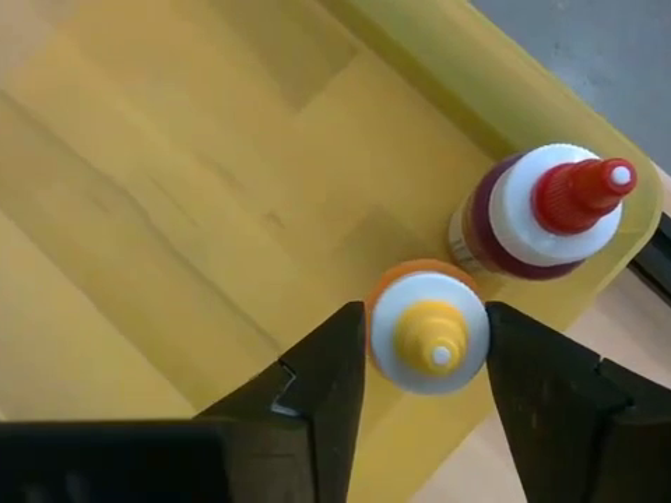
Horizontal move in the image needed to bring the tray at (x=155, y=210) to the red-capped bottle at (x=547, y=217): right.
If the tray at (x=155, y=210) were picked up and set down at the yellow-capped food coloring bottle at (x=427, y=329), it would have traveled across the image to the right.
toward the yellow-capped food coloring bottle at (x=427, y=329), the camera-relative depth direction for the tray at (x=155, y=210): closer
Vertical direction of the tray at (x=155, y=210) from the yellow-capped food coloring bottle at (x=427, y=329) in the frame: up
Relative to the tray at (x=155, y=210), the red-capped bottle at (x=547, y=217) in camera depth is closer.
